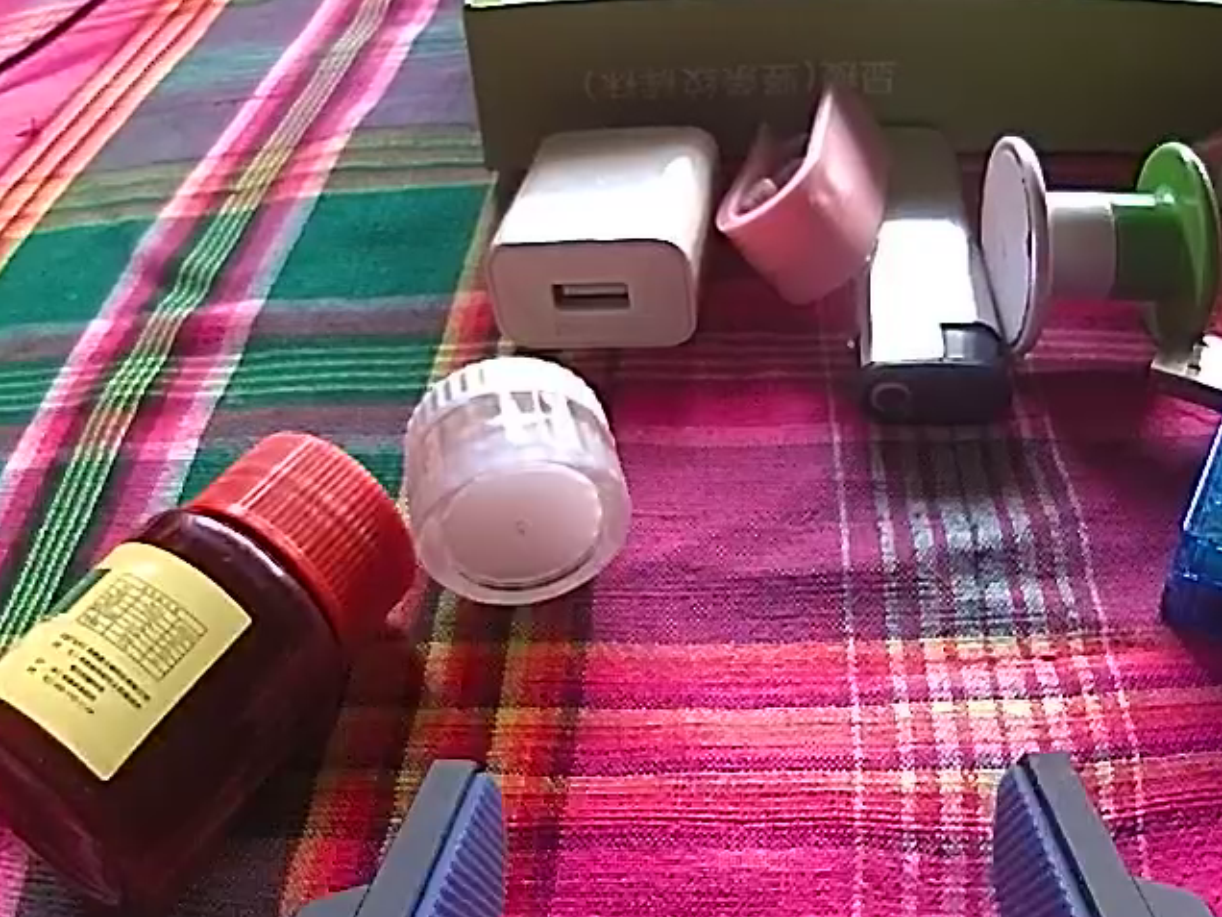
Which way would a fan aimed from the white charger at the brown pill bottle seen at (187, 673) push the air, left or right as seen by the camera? left
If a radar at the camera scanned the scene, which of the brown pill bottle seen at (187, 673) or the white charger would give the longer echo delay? the white charger
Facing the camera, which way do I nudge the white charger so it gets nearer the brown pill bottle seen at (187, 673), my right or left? right
